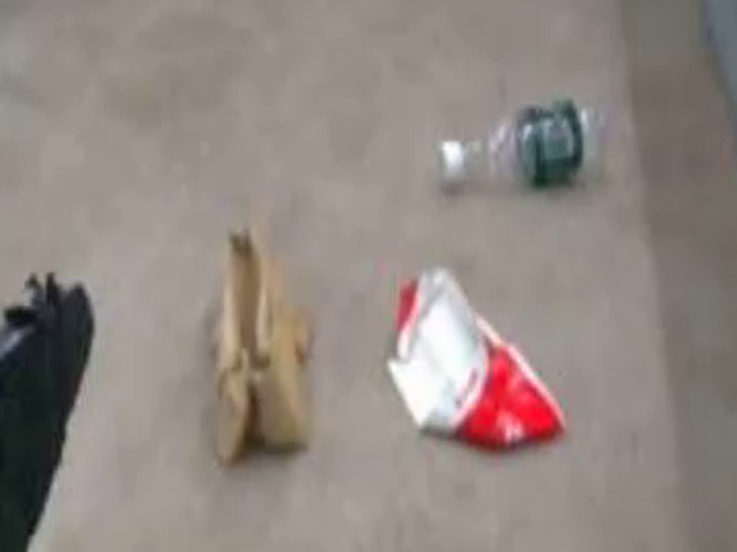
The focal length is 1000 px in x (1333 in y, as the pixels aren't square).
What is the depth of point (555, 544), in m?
0.714
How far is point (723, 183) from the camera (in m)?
1.089
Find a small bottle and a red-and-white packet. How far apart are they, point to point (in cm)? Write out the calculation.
Small bottle: at (545, 144), depth ≈ 103.4 cm
Red-and-white packet: at (469, 386), depth ≈ 78.0 cm
Gap in the image plane ≈ 19.8 cm
Depth gap = 103.4 − 78.0 = 25.4 cm
Straight-line distance = √(gap in the image plane² + depth gap²) = √(19.8² + 25.4²) = 32.2 cm
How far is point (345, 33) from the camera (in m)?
1.331
